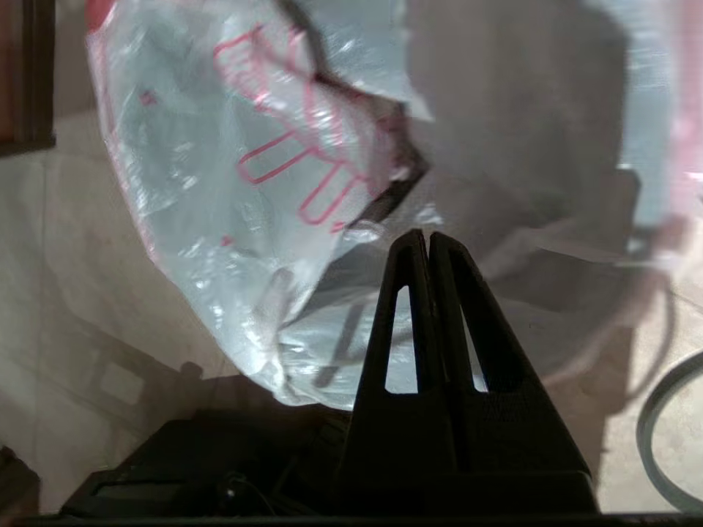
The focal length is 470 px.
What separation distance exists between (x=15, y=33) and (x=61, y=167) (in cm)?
15.7

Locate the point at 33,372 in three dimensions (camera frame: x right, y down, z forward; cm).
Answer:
(-52.8, 18.1, 82.9)

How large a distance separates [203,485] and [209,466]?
0.332ft

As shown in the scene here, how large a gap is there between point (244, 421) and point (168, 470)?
0.161 meters

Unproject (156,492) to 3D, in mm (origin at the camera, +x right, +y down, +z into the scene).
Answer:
(-190, 224, 477)

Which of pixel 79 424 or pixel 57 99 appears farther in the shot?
pixel 79 424

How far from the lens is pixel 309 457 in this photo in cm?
56.2

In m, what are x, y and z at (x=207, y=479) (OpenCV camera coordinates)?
(-0.141, 0.213, 0.478)

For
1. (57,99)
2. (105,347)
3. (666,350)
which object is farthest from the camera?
(105,347)

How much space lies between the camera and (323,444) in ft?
1.898

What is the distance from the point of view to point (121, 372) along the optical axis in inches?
29.60

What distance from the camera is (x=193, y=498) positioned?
45.9cm

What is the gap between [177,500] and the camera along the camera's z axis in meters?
0.460

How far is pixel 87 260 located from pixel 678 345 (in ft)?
2.350

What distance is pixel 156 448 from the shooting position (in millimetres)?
625

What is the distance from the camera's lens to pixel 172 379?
718 millimetres

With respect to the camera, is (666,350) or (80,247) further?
(80,247)

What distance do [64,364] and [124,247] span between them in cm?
30.0

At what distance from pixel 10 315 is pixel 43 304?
8.5cm

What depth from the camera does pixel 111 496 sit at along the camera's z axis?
0.501m

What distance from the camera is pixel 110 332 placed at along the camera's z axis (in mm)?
726

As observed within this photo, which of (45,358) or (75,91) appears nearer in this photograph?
(75,91)

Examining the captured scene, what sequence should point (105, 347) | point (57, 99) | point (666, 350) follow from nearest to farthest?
point (666, 350) → point (57, 99) → point (105, 347)
